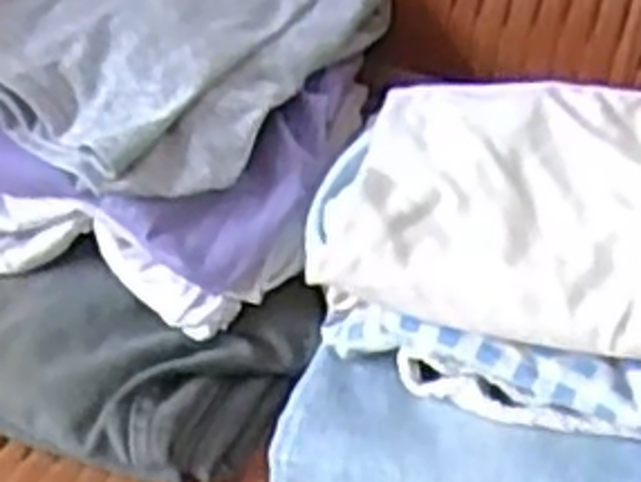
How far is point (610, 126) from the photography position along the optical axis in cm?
59.7

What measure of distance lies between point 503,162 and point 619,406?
119 millimetres

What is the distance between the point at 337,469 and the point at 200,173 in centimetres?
14.1

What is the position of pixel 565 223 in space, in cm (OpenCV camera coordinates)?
(9.9, -0.7, 55.0)

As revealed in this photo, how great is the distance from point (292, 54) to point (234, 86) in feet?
0.122

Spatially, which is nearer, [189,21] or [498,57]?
[189,21]

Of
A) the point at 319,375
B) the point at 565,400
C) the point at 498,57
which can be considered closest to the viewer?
the point at 565,400

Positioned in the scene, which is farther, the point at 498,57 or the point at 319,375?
the point at 498,57

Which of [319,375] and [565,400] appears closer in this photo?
[565,400]

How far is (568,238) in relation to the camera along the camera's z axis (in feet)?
1.779

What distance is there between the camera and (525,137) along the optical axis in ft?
1.933

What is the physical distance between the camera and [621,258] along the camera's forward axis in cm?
53.4

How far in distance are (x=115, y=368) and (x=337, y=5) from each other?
0.683ft

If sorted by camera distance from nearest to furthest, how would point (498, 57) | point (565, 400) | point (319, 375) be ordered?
point (565, 400) → point (319, 375) → point (498, 57)

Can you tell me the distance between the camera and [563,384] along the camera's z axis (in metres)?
0.531

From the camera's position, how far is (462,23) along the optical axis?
69.1cm

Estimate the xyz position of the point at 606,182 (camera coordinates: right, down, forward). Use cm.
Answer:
(11.8, -2.4, 56.5)

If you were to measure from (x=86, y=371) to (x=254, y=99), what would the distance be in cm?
14.3

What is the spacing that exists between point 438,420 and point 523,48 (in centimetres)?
21.8

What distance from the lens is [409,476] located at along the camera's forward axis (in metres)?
0.550

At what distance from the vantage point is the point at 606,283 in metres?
0.528

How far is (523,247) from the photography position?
1.774 ft

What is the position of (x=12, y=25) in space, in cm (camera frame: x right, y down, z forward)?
(-14.4, -10.0, 62.1)
